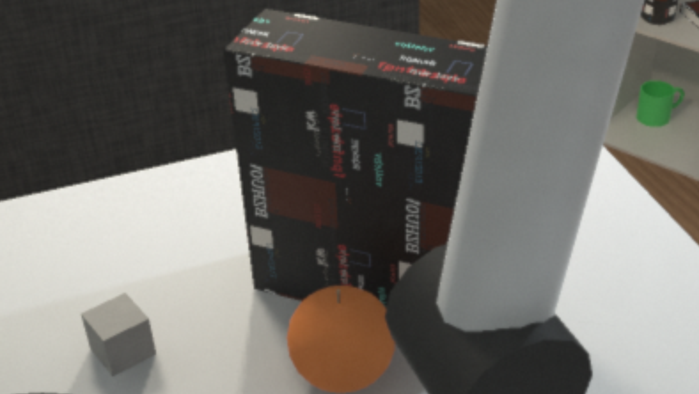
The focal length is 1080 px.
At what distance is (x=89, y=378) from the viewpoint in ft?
2.44

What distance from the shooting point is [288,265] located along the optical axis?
78.0cm

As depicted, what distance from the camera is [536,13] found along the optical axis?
41.0 cm

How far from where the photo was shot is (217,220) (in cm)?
88.1

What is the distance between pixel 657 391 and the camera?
2.337ft

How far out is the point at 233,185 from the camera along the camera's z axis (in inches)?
36.20

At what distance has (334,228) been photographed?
0.74 meters

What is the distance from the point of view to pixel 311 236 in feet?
2.47
